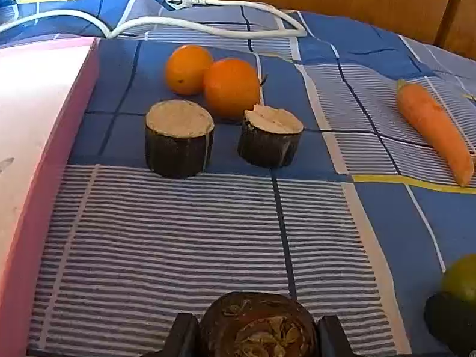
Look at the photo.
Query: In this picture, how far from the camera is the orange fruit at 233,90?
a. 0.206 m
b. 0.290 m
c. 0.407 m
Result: a
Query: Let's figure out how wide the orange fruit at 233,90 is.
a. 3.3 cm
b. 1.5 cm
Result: a
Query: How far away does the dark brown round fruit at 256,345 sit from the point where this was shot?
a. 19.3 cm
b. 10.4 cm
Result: b
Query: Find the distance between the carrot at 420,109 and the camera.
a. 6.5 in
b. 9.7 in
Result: b
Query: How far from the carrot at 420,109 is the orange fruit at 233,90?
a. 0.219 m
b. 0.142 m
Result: b
